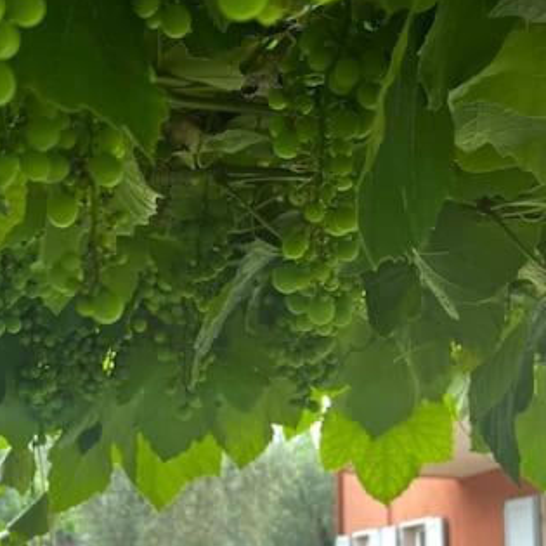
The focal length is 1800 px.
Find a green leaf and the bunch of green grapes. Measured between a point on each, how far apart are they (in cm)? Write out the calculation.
Green leaf: at (404, 163), depth ≈ 110.8 cm
Bunch of green grapes: at (325, 165), depth ≈ 113.2 cm
Gap across the image ≈ 4.6 cm
Depth gap = 113.2 − 110.8 = 2.4 cm
Straight-line distance = √(gap across the image² + depth gap²) = √(4.6² + 2.4²) = 5.2 cm
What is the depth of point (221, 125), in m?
1.188
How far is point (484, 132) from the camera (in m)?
1.110
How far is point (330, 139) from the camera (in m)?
1.129
